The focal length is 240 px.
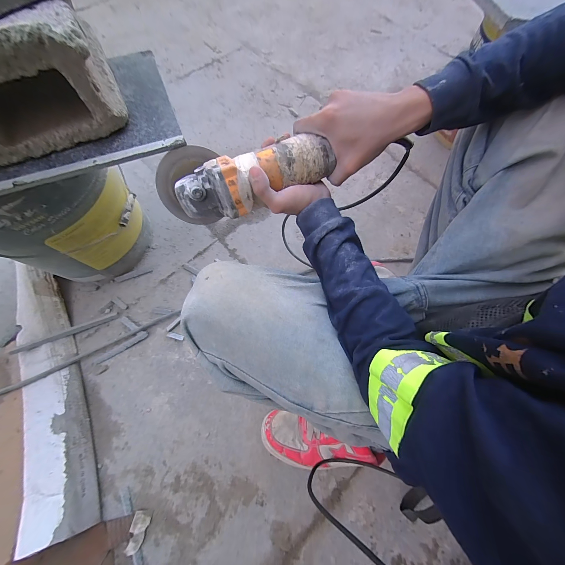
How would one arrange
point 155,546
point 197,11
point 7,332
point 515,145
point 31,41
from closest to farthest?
point 31,41
point 515,145
point 155,546
point 7,332
point 197,11

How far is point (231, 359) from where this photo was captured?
24.8 cm

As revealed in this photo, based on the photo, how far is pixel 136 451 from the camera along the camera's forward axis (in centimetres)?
48.3

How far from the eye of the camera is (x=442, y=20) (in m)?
1.093

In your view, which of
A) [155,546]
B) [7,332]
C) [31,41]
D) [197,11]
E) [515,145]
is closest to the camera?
[31,41]

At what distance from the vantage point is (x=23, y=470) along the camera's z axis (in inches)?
17.79

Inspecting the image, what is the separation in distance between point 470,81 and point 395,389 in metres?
0.903

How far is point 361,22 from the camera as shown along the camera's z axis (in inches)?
39.90

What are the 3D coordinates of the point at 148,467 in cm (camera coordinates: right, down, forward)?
(-26.6, 36.6, 47.4)

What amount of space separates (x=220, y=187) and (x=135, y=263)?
0.444 metres

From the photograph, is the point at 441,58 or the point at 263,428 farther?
the point at 441,58

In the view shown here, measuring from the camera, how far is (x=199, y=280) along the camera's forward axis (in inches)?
10.41

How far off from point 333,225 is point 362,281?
3.06 inches

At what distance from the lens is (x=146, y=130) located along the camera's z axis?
0.311 m

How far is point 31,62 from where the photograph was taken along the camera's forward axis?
224 millimetres

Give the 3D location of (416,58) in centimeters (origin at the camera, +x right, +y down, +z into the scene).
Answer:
(55.1, -92.0, 98.5)

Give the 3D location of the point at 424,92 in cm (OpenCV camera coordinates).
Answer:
(15.0, -19.9, 25.2)

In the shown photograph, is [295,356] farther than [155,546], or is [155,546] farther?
[155,546]

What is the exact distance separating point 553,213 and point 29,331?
932 millimetres

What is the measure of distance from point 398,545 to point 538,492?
545 mm

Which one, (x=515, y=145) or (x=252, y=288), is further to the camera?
(x=515, y=145)

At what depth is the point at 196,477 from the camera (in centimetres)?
46.9

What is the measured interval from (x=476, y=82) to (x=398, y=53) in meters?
0.498
